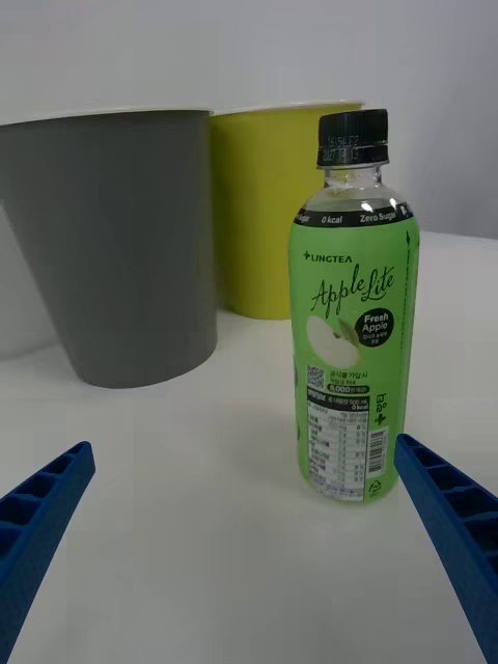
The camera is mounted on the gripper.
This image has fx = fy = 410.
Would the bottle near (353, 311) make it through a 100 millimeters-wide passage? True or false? true
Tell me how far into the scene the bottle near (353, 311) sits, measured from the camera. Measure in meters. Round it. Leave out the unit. 0.18
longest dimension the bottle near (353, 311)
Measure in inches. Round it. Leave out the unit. 8
